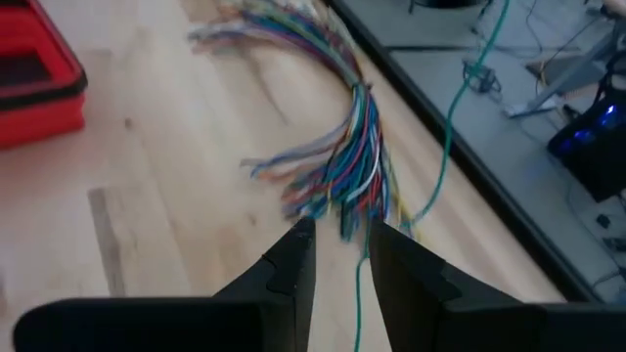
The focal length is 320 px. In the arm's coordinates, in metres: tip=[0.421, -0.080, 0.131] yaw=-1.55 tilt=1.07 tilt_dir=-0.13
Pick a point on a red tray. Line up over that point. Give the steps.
Red tray: pixel (42, 72)
Spot straight below the gripper: (275, 329)
Offset right in the image: about -0.212 m
Offset up in the image: about 0.172 m
Image right, in the arm's axes = (cos(yaw), sin(yaw)) = (cos(-1.55), sin(-1.55)) = (0.021, -1.000)
Image up, in the arm's axes = (-sin(yaw), cos(yaw)) = (1.000, 0.021)
Move = offset right * image right + offset up * image up = -0.212 * (0.021, -1.000) + 0.172 * (1.000, 0.021) = (0.168, 0.216) m
New position = tip + move = (0.421, -0.080) + (0.168, 0.216) = (0.589, 0.136) m
Distance to move = sqrt(0.168^2 + 0.216^2) = 0.274 m
Lined up before the move (within 0.02 m)? 0.274 >= 0.02, so no
